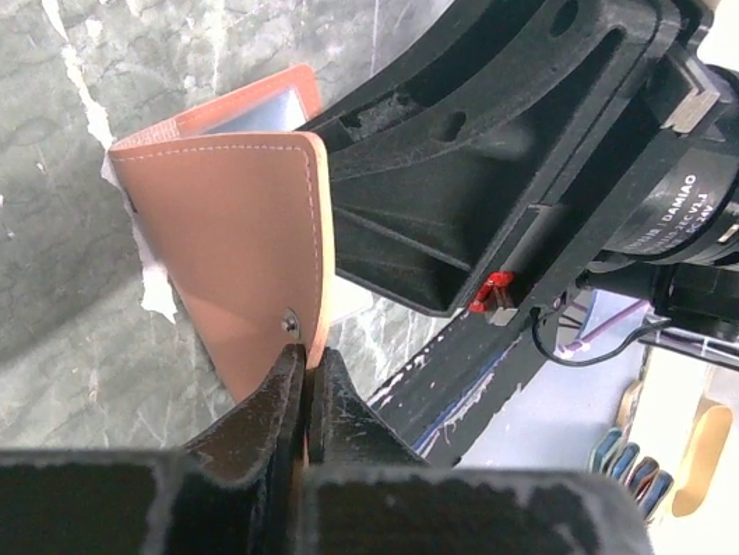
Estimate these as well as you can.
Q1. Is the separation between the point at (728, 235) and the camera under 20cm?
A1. Yes.

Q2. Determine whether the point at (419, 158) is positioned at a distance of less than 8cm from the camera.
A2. No.

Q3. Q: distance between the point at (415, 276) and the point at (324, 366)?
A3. Roughly 6.3cm.

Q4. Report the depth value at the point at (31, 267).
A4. Roughly 14.5cm.

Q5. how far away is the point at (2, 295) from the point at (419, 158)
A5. Roughly 11.6cm.

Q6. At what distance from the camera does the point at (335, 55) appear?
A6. Roughly 21.5cm.

